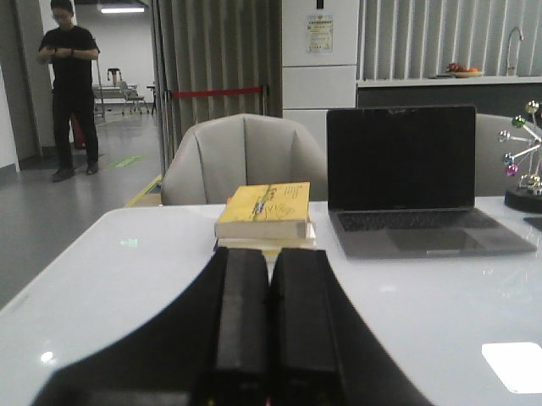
The spot at pixel [345, 355] or the spot at pixel [261, 147]: which one is farther away from the camera?

The spot at pixel [261, 147], I'd say.

Could you estimate how far the spot at pixel [290, 272] is from the camera in millimetres?

102 mm from the camera.

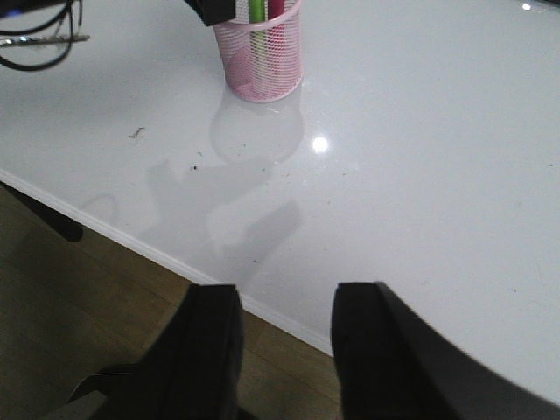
The spot at pixel [87, 209] or the spot at pixel [467, 318]: which one is farther away from the camera?

The spot at pixel [87, 209], I'd say.

Could you estimate how far the spot at pixel [405, 35] is from the camera in millimetres?

465 mm from the camera.

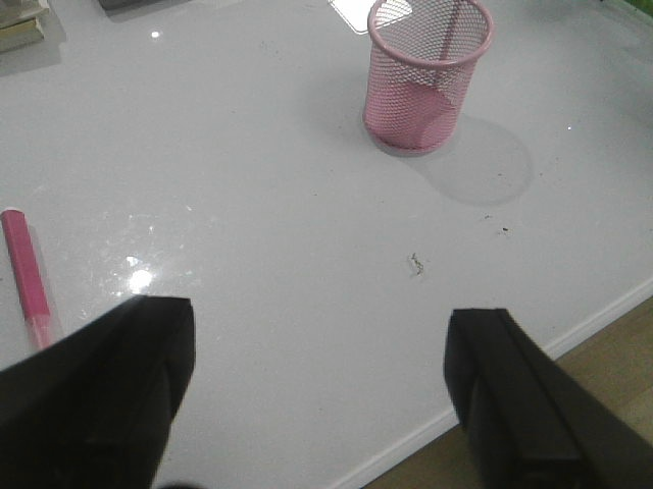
The spot at pixel [607, 447] or the spot at pixel [354, 140]: which one is farther away from the camera?

The spot at pixel [354, 140], I'd say.

Could you estimate how far the spot at pixel [407, 357] is from the camera in millimetres?

333 mm from the camera.

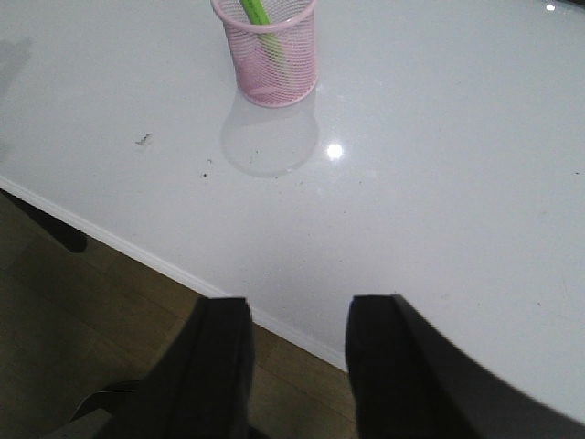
The spot at pixel [445, 226] or the spot at pixel [388, 42]: which one is farther away from the camera?

The spot at pixel [388, 42], I'd say.

Could you estimate how far the spot at pixel [569, 88] is from the camera in millimetres?

424 mm from the camera.

